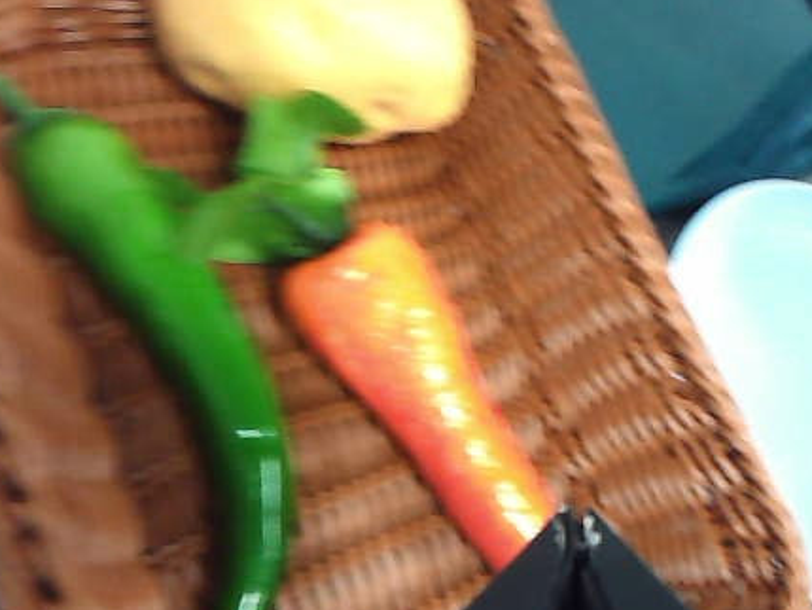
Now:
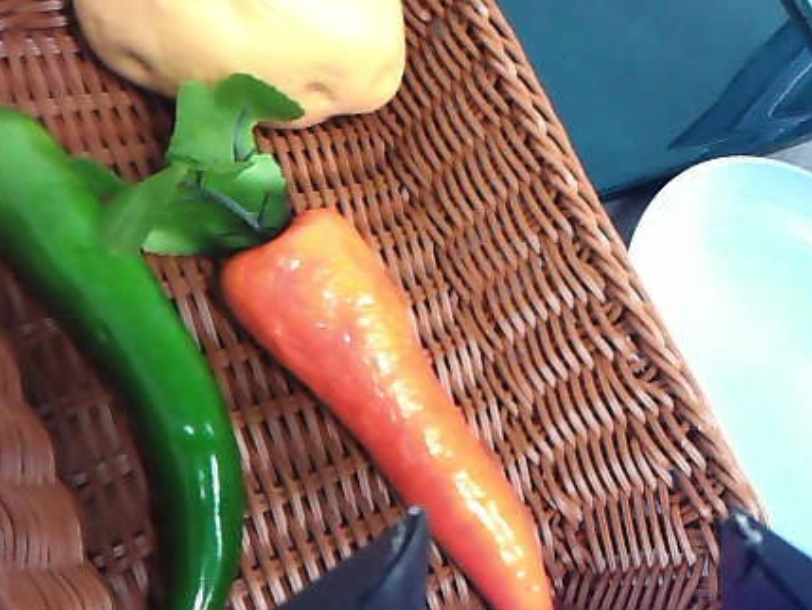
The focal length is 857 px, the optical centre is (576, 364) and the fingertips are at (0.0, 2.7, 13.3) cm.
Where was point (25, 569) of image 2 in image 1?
[86, 565]
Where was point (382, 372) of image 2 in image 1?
[432, 383]
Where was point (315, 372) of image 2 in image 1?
[368, 380]
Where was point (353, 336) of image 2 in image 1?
[406, 347]
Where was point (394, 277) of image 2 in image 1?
[444, 290]
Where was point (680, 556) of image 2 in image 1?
[713, 572]
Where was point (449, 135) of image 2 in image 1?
[505, 155]
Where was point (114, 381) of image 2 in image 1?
[175, 383]
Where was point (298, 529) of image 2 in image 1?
[342, 533]
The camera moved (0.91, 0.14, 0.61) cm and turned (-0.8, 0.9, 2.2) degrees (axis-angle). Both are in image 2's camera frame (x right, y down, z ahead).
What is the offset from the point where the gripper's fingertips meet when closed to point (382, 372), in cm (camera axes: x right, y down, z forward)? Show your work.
In image 1: (432, 383)
Lens distortion: small
Corrected for the turn = (432, 383) rotated by (0.8, -0.9, -2.2) degrees = (419, 377)
Shift in x = 419 - 382 = 37 px
Pixels from centre = 419 - 576 = -157 px
Depth = (focal length × move right - pixels from centre × move ahead) / shift = (857 × 0.91 - (-157) × 0.61) / 37 = (779.87 - (-95.77)) / 37 = 875.64 / 37 = 23.7 cm
Right of the camera = (x - centre x) × depth / focal length = (382 - 576) × 23.7 / 857 = -5.4 cm
Down from the camera = (y - centre y) × depth / focal length = (372 - 364) × 23.7 / 857 = 0.2 cm
From the fingertips = (right, down, depth) - fingertips = (-5.4, 0.2, 23.7) - (0.0, 2.7, 13.3) = (-5.4, -2.5, 10.4) cm
Between the fingers? no
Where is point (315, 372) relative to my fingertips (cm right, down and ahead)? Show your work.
In image 1: (368, 380)
Lens distortion: small
Corrected for the turn = (368, 380) rotated by (0.8, -0.9, -2.2) degrees = (354, 376)
Shift in x = 354 - 315 = 39 px
Pixels from centre = 354 - 576 = -222 px
Depth = (focal length × move right - pixels from centre × move ahead) / shift = (857 × 0.91 - (-222) × 0.61) / 39 = (779.87 - (-135.42)) / 39 = 915.29 / 39 = 23.5 cm
Right of the camera = (x - centre x) × depth / focal length = (315 - 576) × 23.5 / 857 = -7.2 cm
Down from the camera = (y - centre y) × depth / focal length = (372 - 364) × 23.5 / 857 = 0.2 cm
From the fingertips = (right, down, depth) - fingertips = (-7.2, 0.2, 23.5) - (0.0, 2.7, 13.3) = (-7.2, -2.5, 10.2) cm
Between the fingers? no
